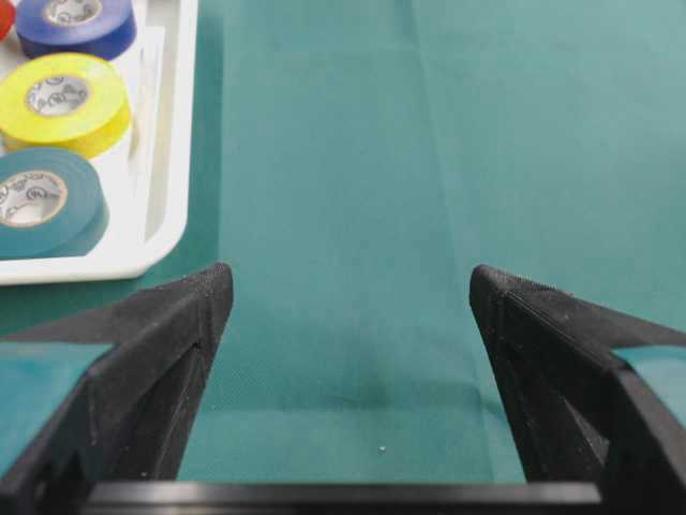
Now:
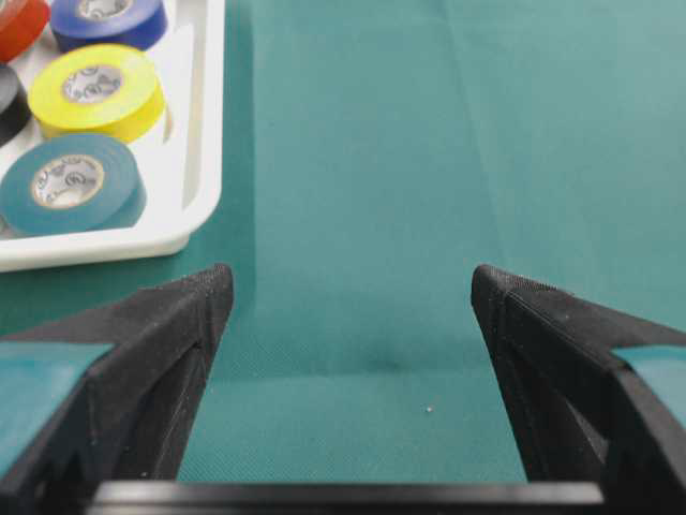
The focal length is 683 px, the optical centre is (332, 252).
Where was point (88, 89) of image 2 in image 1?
[53, 98]
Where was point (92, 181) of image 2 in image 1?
[55, 197]
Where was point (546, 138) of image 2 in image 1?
[508, 175]
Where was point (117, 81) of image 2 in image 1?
[83, 91]
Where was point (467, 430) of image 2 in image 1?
[419, 470]
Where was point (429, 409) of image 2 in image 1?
[382, 448]
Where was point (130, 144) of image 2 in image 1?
[93, 160]
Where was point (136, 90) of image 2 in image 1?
[103, 104]
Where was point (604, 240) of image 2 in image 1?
[558, 283]
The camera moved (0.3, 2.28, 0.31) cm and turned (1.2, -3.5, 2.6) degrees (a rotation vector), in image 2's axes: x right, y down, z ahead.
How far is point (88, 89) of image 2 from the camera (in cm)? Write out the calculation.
In image 1: (53, 98)
Lens distortion: small
Corrected for the turn = (53, 98) rotated by (-1.2, 3.5, -2.6) degrees = (95, 128)
Disparity in y = 128 − 89 = 39 px
Pixels from centre = 128 − 252 = -124 px
Depth = (focal length × move down − pixels from centre × move ahead) ÷ disparity = (683 × 2.28 − (-124) × 0.31) ÷ 39 = (1557.24 − (-38.44)) ÷ 39 = 1595.68 ÷ 39 = 40.9 cm
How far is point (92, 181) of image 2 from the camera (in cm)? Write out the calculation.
In image 1: (55, 197)
Lens distortion: small
Corrected for the turn = (55, 197) rotated by (-1.2, 3.5, -2.6) degrees = (101, 224)
Disparity in y = 224 − 181 = 43 px
Pixels from centre = 224 − 252 = -28 px
Depth = (focal length × move down − pixels from centre × move ahead) ÷ disparity = (683 × 2.28 − (-28) × 0.31) ÷ 43 = (1557.24 − (-8.68)) ÷ 43 = 1565.92 ÷ 43 = 36.4 cm
